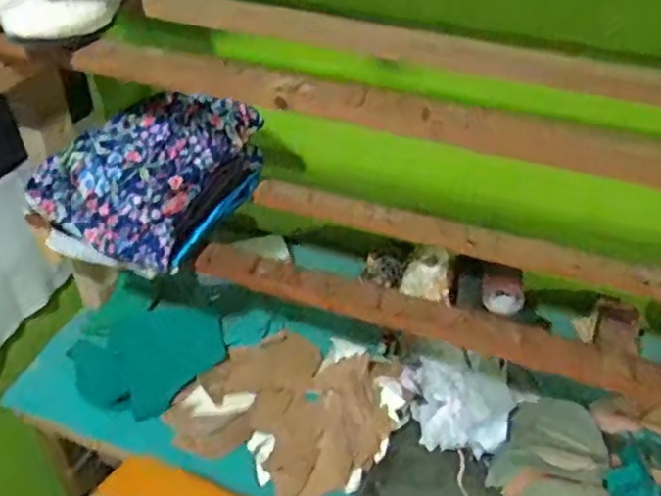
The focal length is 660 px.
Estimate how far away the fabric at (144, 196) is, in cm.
80.4
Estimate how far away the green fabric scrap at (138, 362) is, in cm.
97.2
